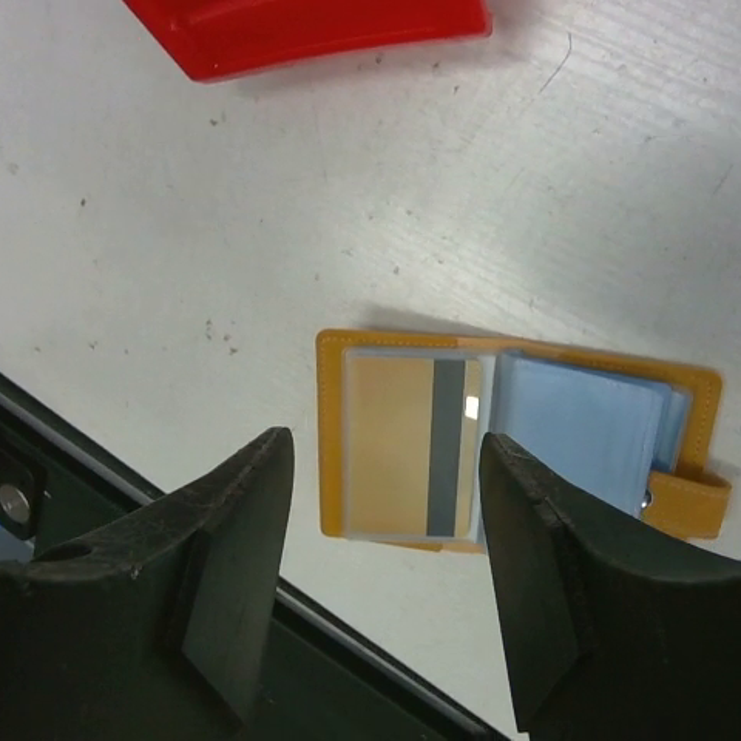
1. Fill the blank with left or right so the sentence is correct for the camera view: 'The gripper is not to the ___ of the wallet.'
right
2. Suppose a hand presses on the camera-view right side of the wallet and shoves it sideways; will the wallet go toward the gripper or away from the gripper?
toward the gripper
